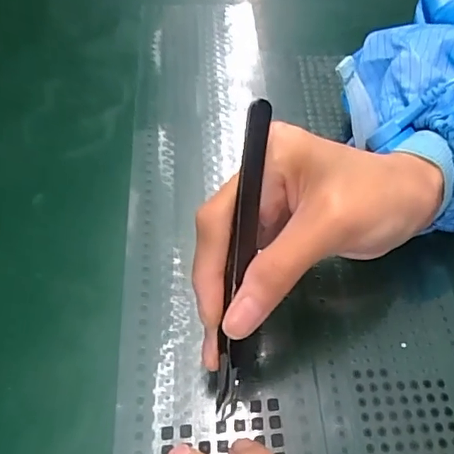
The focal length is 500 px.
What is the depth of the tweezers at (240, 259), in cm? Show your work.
Opposite edges: (251, 103), (234, 411)
Actual size across the line of sight ≈ 11.1 cm
Apparent size = √((251 - 234)² + (411 - 103)²) = 308 px
Distance = focal length × actual size / apparent size = 500 × 11.1 / 308 = 18.0 cm
